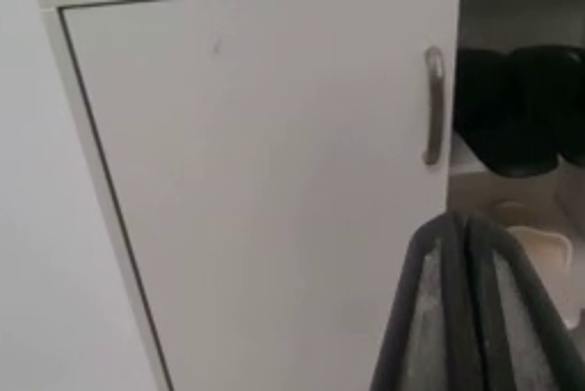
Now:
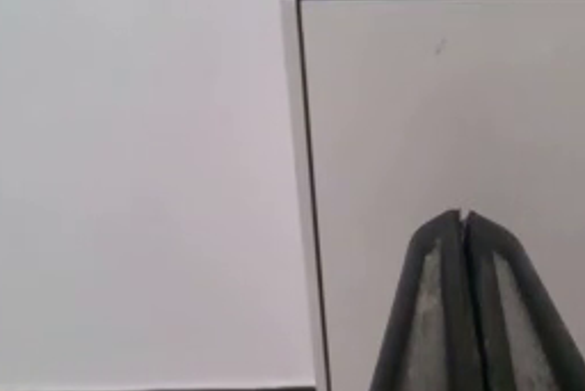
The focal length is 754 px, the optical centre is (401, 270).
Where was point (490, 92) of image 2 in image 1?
[277, 85]
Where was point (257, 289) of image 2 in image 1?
[101, 315]
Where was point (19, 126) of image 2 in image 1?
out of view
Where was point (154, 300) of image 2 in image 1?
out of view
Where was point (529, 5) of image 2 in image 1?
out of view
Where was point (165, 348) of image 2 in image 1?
out of view
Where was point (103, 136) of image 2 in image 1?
out of view
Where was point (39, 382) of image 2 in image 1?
out of view
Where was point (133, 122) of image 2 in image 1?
out of view
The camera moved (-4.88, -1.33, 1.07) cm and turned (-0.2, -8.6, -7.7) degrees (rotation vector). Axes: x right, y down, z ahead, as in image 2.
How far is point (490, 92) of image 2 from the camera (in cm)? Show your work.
In image 1: (277, 85)
Lens distortion: small
Corrected for the turn = (277, 85) rotated by (0.2, 8.6, 7.7) degrees = (417, 77)
Disparity in x = 417 − 490 = -73 px
Pixels from centre = 417 − 401 = 16 px
Depth = (focal length × move right − pixels from centre × move ahead) ÷ disparity = (754 × (-4.88) − 16 × 1.07) ÷ (-73) = (-3679.52 − 17.12) ÷ (-73) = -3696.64 ÷ (-73) = 50.6 cm
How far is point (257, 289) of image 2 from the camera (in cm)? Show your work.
In image 1: (101, 315)
Lens distortion: small
Corrected for the turn = (101, 315) rotated by (0.2, 8.6, 7.7) degrees = (222, 279)
Disparity in x = 222 − 257 = -35 px
Pixels from centre = 222 − 401 = -179 px
Depth = (focal length × move right − pixels from centre × move ahead) ÷ disparity = (754 × (-4.88) − (-179) × 1.07) ÷ (-35) = (-3679.52 − (-191.53)) ÷ (-35) = -3487.99 ÷ (-35) = 99.7 cm
